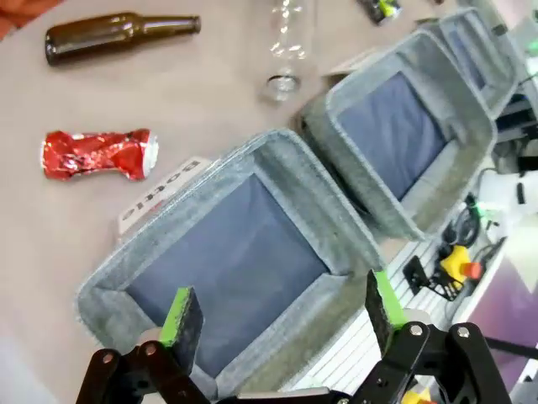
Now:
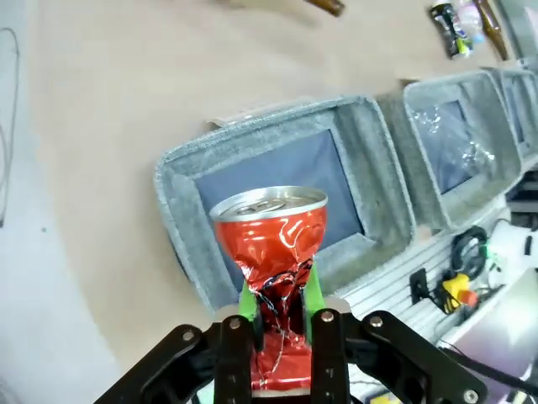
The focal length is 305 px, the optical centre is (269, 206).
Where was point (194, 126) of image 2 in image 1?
[105, 230]
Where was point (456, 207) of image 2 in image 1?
[429, 201]
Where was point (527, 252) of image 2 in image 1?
[521, 201]
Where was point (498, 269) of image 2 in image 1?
[496, 224]
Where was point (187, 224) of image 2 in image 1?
[135, 336]
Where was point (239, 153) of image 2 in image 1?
[160, 243]
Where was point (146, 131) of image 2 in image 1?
[62, 252]
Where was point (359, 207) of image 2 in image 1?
[316, 246]
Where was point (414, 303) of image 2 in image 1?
[415, 294]
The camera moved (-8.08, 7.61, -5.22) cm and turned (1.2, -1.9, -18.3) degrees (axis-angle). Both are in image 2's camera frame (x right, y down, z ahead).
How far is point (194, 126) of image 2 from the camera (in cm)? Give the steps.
In image 1: (105, 230)
Lens distortion: too large to triangulate
Estimated depth ≈ 36.9 cm
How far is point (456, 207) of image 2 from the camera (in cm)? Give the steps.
In image 1: (429, 201)
Lens distortion: too large to triangulate
Estimated depth ≈ 47.5 cm
